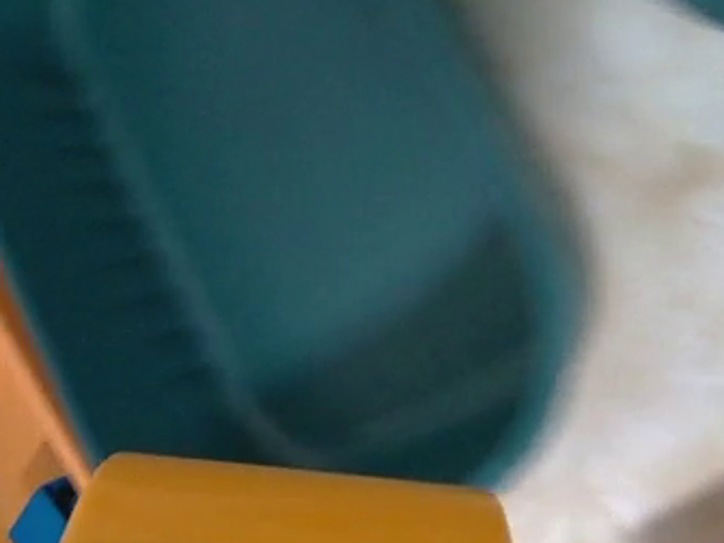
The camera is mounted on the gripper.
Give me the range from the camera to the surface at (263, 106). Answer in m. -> Roughly 0.284 m.
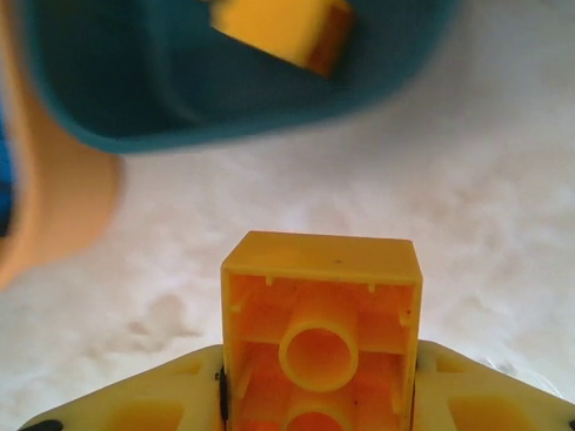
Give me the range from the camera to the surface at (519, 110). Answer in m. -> Roughly 0.174 m.
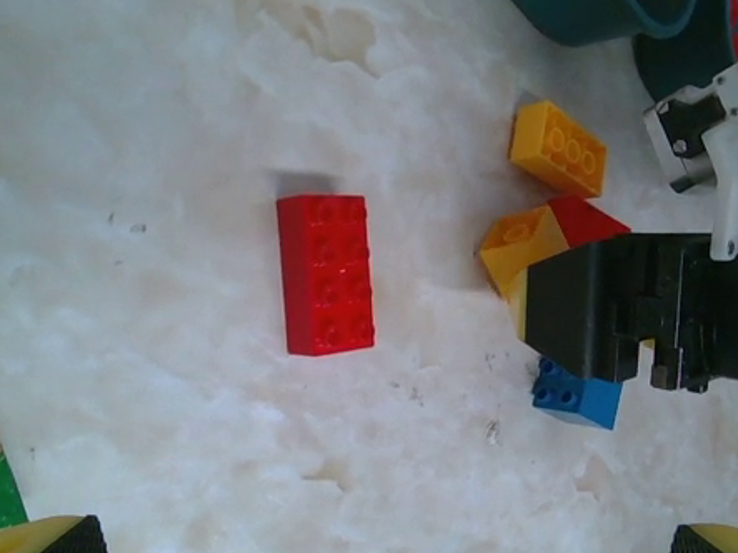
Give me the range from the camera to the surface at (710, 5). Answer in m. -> Roughly 0.410 m.
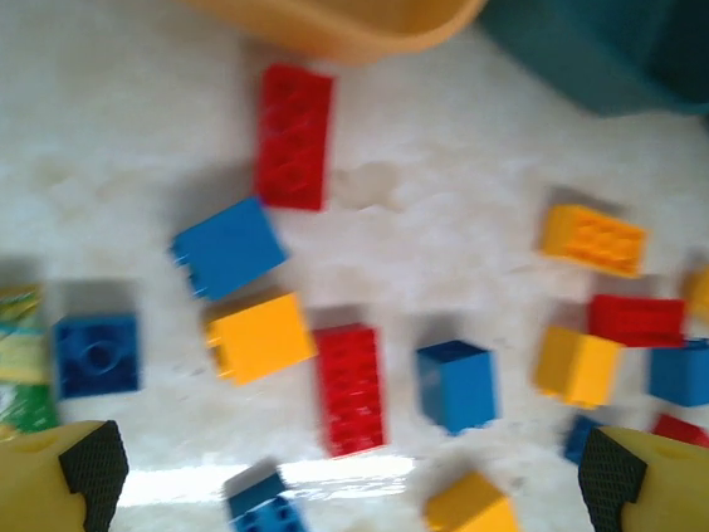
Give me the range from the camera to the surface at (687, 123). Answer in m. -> Roughly 0.349 m.
